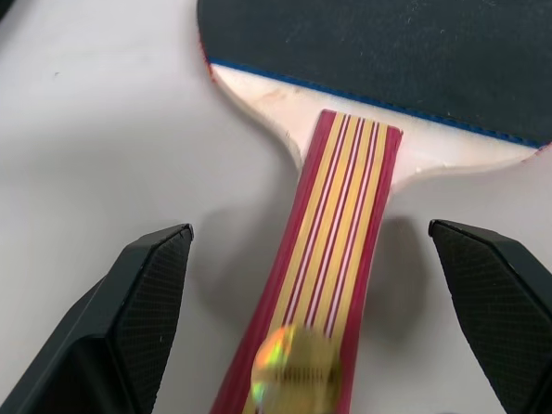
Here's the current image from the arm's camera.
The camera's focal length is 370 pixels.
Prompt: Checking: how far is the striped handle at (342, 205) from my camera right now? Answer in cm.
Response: 9.8 cm

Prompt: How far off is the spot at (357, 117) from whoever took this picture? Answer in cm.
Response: 11.3 cm

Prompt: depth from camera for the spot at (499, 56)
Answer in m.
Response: 0.126 m

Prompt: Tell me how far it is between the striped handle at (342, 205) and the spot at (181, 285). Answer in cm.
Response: 4.6 cm

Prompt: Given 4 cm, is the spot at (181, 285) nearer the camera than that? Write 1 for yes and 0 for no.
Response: 0

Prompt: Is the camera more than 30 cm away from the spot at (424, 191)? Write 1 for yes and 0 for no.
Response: 0

